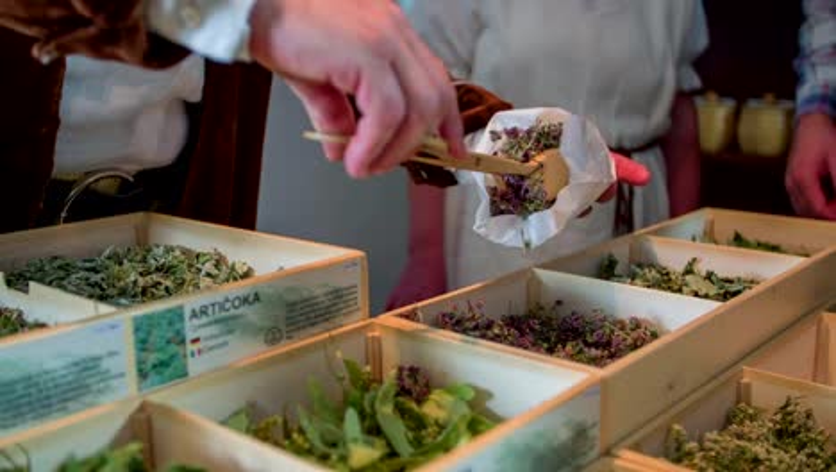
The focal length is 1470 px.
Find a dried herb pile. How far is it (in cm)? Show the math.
Location: (558, 333)
Endpoints: (438, 322), (656, 338)
Size in the image = √((656 − 438)² + (338 − 322)²) = 219 px
Real size ≈ 17.8 cm
Distance = focal length × real size / size in the image = 1470 × 17.8 / 219 = 119.5 cm
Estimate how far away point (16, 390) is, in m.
0.968
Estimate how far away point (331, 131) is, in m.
1.023
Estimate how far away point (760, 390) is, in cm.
116.4
